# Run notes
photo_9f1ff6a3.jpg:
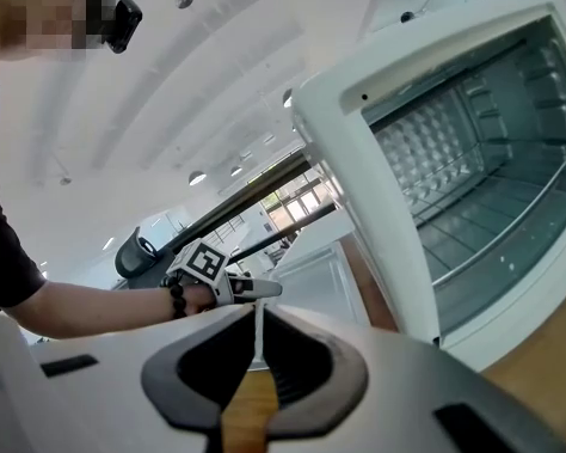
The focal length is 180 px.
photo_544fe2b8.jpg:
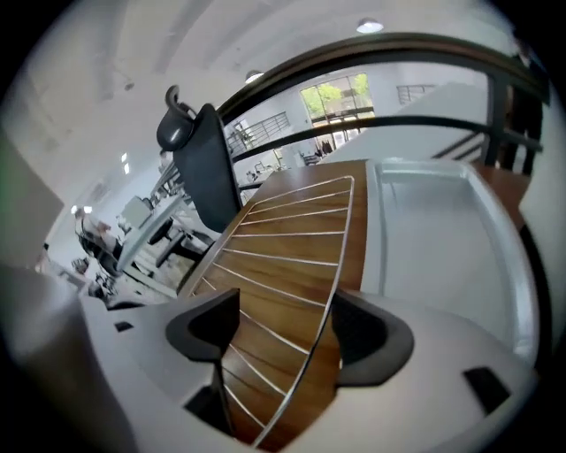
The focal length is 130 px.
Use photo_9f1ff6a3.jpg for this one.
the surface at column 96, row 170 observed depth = 2.66 meters
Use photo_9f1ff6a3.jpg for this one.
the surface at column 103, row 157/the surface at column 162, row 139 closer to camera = The surface at column 103, row 157
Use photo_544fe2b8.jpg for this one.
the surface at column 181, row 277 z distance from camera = 1.24 meters
